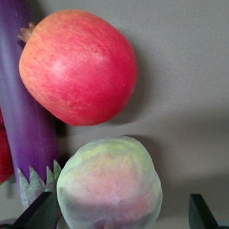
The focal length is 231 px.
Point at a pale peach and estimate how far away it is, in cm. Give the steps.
Location: (110, 199)
Endpoints: (63, 215), (154, 170)
Apparent span = √((154 − 63)² + (215 − 170)²) = 102 px
Actual span ≈ 6.8 cm
Depth = focal length × actual span / apparent span = 231 × 6.8 / 102 = 15.4 cm
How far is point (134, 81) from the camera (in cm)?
15.5
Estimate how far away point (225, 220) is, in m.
0.195
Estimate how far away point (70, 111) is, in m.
0.139
